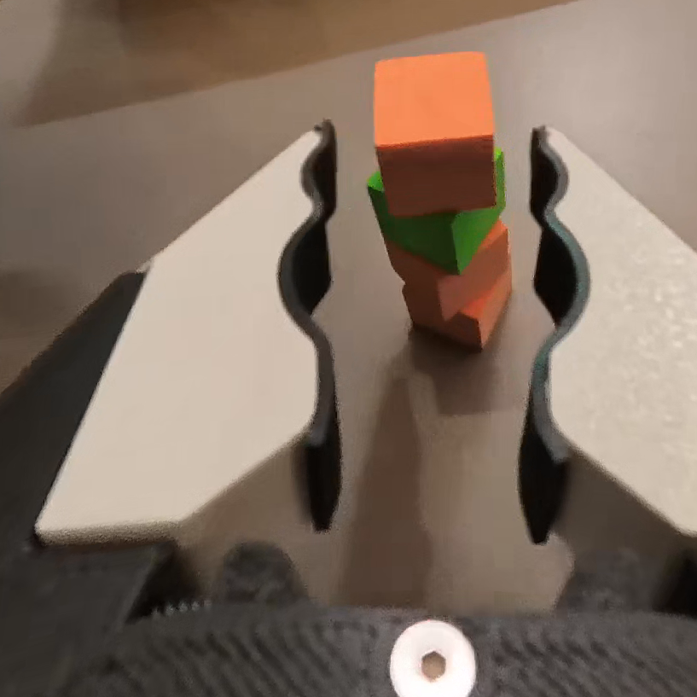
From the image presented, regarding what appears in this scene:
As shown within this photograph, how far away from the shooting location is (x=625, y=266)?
0.090 metres

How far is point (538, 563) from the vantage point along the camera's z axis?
0.198 meters

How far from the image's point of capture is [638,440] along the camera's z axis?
72 mm

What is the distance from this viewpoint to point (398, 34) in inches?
11.12

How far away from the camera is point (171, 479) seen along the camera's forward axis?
0.243 ft

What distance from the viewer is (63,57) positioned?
0.317 meters

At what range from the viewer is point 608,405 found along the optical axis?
2.94 inches

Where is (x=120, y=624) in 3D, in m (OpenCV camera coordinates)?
(-0.018, 0.021, 0.065)

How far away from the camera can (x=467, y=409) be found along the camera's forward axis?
0.217 metres

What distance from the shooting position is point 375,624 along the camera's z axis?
59 mm
